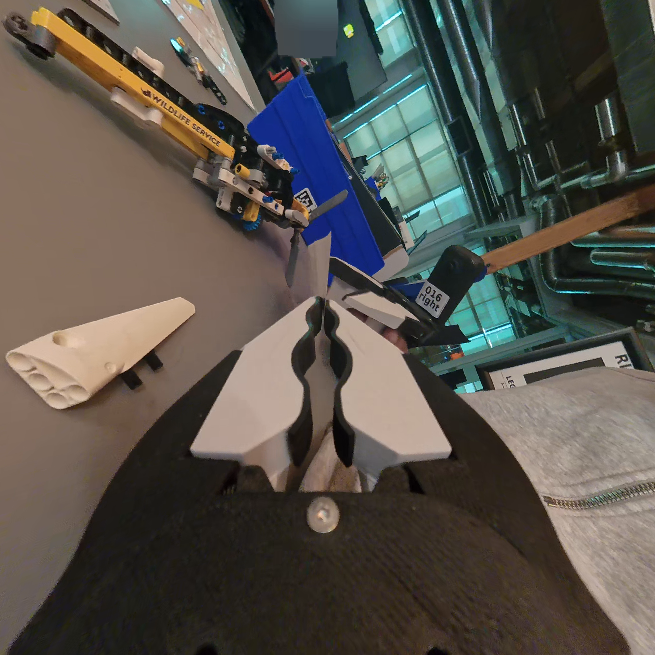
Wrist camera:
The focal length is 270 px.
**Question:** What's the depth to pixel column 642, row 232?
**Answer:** 204 cm

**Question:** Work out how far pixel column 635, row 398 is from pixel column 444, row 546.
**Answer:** 31 cm

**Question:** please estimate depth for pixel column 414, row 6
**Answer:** 485 cm

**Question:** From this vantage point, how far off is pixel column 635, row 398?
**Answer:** 24 cm

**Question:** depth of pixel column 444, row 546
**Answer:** 5 cm

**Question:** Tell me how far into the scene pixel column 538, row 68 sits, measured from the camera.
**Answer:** 326 cm

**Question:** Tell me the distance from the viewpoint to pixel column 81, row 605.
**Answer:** 4 cm

